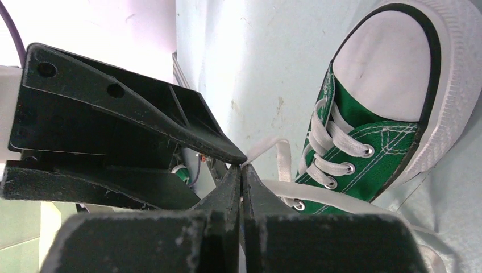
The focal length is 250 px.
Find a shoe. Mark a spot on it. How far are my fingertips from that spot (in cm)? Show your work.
Where the fingertips would meet: pixel (241, 166), depth ≈ 14.9 cm
Shoe: pixel (401, 91), depth ≈ 12.4 cm
Forward = object depth - fingertip depth = 12.4 - 14.9 = -2.5 cm
Right of the fingertips ≈ 8.2 cm
Down from the fingertips ≈ -4.1 cm
Straight-line distance = √(forward² + right² + down²) = √((-2.5)² + 8.2² + (-4.1)²) = 9.5 cm
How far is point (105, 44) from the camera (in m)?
0.689
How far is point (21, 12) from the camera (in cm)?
55.9
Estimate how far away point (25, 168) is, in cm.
13.5
